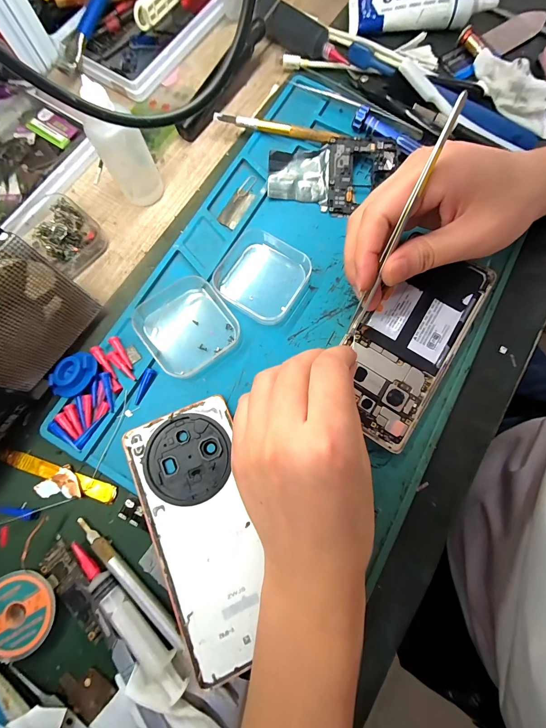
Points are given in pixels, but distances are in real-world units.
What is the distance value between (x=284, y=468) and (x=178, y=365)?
0.123m

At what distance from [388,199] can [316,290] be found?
83mm

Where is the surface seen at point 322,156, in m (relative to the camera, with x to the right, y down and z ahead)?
(0.042, -0.177, 0.256)

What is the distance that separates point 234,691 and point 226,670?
1.8 cm

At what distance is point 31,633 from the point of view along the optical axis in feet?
0.570

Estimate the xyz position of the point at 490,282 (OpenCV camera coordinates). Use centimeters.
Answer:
(16.9, -6.3, 23.0)

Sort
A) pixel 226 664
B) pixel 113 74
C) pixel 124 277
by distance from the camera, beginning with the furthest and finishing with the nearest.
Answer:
pixel 113 74 > pixel 124 277 > pixel 226 664

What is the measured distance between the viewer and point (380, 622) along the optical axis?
186 mm

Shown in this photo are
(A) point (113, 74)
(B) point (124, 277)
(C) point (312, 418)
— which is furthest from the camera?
(A) point (113, 74)

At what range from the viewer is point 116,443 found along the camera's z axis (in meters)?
0.210

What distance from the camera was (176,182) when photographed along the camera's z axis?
26.8cm

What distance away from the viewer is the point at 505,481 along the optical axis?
0.300m

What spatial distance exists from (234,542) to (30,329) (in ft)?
0.638

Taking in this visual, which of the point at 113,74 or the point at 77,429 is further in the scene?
the point at 113,74

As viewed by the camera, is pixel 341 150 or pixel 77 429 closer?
pixel 77 429

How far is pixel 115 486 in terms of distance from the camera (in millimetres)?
207

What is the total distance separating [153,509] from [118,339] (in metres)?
0.122

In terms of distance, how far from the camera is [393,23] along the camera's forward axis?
290 millimetres

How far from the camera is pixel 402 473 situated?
0.206 m

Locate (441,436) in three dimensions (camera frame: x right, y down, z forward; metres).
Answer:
(0.123, 0.053, 0.215)

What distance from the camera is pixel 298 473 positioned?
0.441ft

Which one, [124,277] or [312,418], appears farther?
[124,277]

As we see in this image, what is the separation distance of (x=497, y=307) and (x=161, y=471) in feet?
0.925
